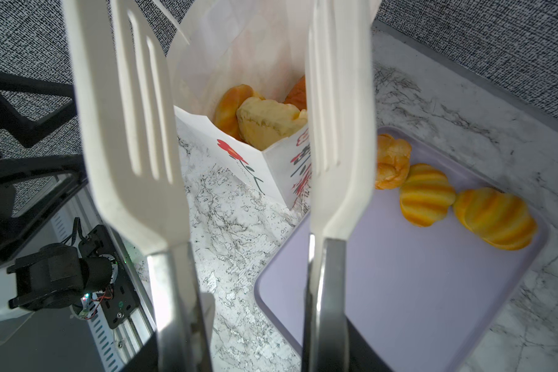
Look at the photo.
Q1. In the gripper frame, how far must I translate up or down so I'm aligned with the upright paper bag at [227, 42]?
A1. Moving 11 cm up aligns it.

Q2. Does the bread at [268, 126] lie closer than 8 cm to the tips of the claw? (Y/N)
A2. N

Q3. Estimate how much forward motion is left before the fingertips draw even with the tray at [387, 290].
A3. The tray at [387, 290] is 16 cm ahead.

Q4. Please estimate how far the upright paper bag at [227, 42] lies ahead of the gripper tips along its pointing axis.
A4. Looks like 21 cm.

Q5. Which way is the tray at [387, 290] from the fingertips, left or right, and how far?
A5. For the tray at [387, 290]: 20 cm to the right.

